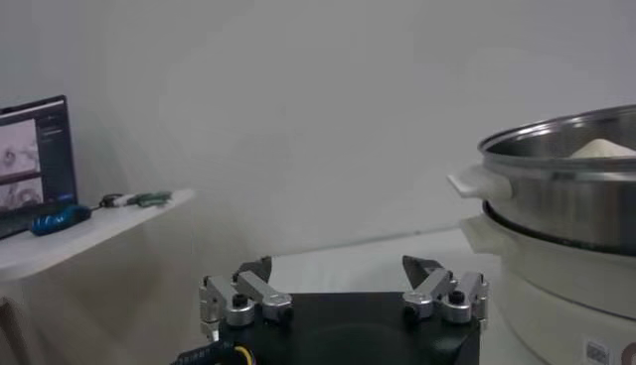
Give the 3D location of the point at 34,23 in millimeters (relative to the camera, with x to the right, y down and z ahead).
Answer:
(-650, -368, 734)

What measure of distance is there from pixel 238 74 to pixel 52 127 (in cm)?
40.5

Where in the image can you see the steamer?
[566,194]

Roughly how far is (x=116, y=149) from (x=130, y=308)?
1.417 ft

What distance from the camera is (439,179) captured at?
0.69 m

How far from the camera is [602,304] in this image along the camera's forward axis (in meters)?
0.26

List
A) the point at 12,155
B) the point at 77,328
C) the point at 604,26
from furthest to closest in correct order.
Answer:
the point at 77,328 > the point at 12,155 > the point at 604,26

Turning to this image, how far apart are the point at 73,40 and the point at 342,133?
646 millimetres

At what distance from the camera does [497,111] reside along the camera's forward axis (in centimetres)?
64.6

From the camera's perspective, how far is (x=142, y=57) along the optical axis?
2.362 ft

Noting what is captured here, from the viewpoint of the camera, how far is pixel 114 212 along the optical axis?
55.1 centimetres

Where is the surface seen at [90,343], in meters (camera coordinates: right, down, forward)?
(-0.655, 0.450, 0.919)

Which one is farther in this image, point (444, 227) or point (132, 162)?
point (132, 162)

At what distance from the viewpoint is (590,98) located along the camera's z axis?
61.6 centimetres

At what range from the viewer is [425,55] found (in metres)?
0.64

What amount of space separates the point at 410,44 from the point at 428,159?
233 millimetres

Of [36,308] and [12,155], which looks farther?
[36,308]

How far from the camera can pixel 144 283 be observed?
2.788ft
